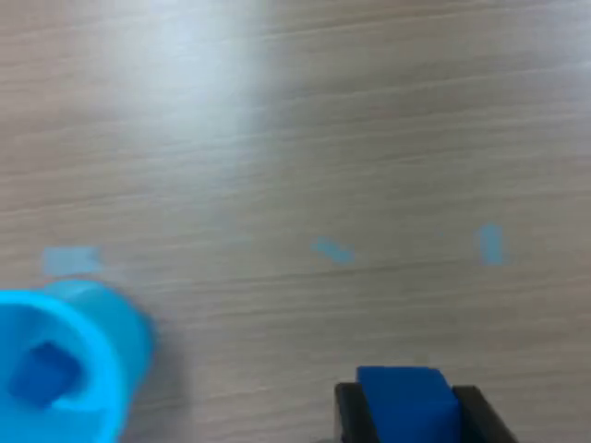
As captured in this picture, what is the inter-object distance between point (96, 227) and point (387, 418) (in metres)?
0.247

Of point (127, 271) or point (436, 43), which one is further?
point (127, 271)

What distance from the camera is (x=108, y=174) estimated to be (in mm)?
339

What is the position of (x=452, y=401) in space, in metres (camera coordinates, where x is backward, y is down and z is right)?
(-0.151, 0.047, 0.042)

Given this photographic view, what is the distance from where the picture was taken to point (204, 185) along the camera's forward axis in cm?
33.7

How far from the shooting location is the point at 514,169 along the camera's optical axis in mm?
327

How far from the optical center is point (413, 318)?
340 mm

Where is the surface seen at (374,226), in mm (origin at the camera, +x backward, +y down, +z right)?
(-335, 2, 48)

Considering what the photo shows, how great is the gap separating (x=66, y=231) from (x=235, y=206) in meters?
0.103

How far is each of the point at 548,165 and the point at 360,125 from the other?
11.0 cm

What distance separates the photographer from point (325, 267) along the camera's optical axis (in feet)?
1.114

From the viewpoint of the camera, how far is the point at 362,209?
0.334m

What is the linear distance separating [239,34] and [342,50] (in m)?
0.059

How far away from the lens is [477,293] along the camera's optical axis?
33.7 centimetres

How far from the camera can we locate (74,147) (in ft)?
1.109

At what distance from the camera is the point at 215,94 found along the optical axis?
33.0cm

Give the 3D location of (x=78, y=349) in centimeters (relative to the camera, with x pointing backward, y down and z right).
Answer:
(-34.8, 7.7, -13.2)

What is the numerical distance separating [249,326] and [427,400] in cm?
20.5

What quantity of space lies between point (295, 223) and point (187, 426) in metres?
0.145

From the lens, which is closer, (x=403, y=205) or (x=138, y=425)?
(x=403, y=205)

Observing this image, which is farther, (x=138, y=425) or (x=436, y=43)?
(x=138, y=425)
